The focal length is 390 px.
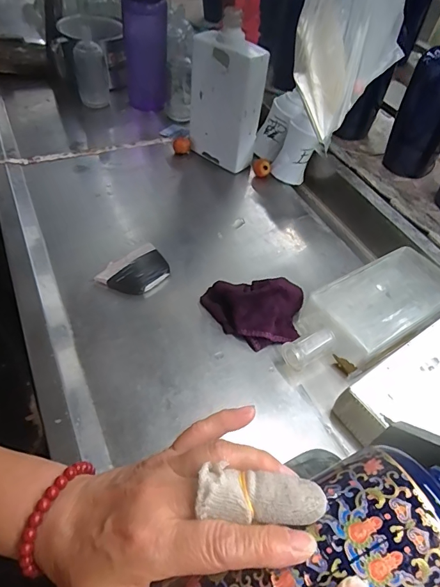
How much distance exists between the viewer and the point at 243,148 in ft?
2.008

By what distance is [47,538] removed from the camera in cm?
21.9

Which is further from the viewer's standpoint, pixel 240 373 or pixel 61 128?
pixel 61 128

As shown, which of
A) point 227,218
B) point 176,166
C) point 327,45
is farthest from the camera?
point 176,166

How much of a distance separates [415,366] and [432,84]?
0.406 m

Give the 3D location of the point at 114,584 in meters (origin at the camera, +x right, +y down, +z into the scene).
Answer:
(-0.051, 0.141, 0.190)

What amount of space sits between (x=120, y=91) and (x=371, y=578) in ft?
2.802

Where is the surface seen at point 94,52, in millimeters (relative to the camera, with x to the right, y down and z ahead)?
(-208, -400, 653)

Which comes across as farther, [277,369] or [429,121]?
[429,121]

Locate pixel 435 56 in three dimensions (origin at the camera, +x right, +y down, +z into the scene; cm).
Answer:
(28.9, -31.7, 52.6)

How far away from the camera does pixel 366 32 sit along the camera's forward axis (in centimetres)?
40.6

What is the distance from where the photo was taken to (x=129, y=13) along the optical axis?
64.2 cm

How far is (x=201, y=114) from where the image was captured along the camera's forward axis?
608 mm

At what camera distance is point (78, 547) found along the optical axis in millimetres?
207

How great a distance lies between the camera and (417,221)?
543 mm

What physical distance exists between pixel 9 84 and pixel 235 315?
0.699m

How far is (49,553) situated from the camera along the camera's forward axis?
0.701ft

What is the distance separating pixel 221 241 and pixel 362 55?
0.267 meters

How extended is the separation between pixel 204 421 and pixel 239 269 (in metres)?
0.277

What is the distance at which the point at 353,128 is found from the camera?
0.659m

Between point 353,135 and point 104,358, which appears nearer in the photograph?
point 104,358

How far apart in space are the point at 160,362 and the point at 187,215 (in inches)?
9.57

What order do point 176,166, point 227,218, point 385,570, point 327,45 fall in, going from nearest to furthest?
point 385,570 < point 327,45 < point 227,218 < point 176,166
